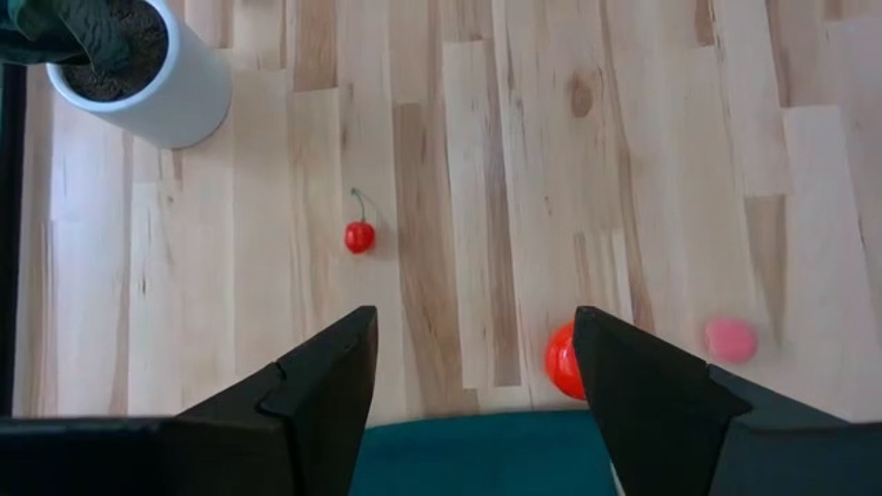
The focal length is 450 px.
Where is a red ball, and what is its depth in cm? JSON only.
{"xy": [561, 365], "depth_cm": 30.9}
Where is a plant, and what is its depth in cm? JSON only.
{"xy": [59, 32], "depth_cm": 25.0}
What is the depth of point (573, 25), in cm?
37.0
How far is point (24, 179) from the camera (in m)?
0.38
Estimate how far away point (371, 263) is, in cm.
35.5
